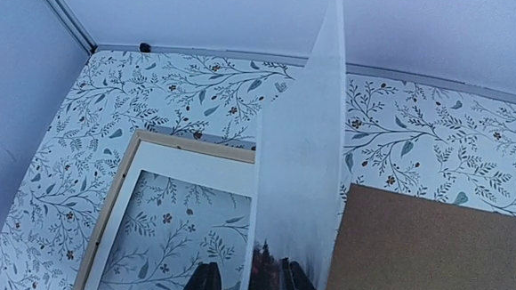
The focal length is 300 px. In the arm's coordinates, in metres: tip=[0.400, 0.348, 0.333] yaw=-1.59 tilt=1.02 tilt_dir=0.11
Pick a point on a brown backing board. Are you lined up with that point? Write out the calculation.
Brown backing board: at (423, 266)
Spot straight below the gripper: (298, 286)
Error right in the image: about 0.174 m
Error up in the image: about -0.001 m
Image right, in the arm's axes = (cos(yaw), sin(yaw)) = (cos(-1.59), sin(-1.59)) = (-0.019, -1.000)
Image up, in the arm's axes = (-sin(yaw), cos(yaw)) = (1.000, -0.019)
Move = error right * image right + error up * image up = 0.174 * (-0.019, -1.000) + (-0.001) * (1.000, -0.019) = (-0.004, -0.174) m
New position = tip + move = (0.400, 0.348) + (-0.004, -0.174) = (0.396, 0.174) m
Length of the move = sqrt((-0.004)^2 + (-0.174)^2) = 0.174 m
Lined up (within 0.02 m)? 0.174 >= 0.02, so no
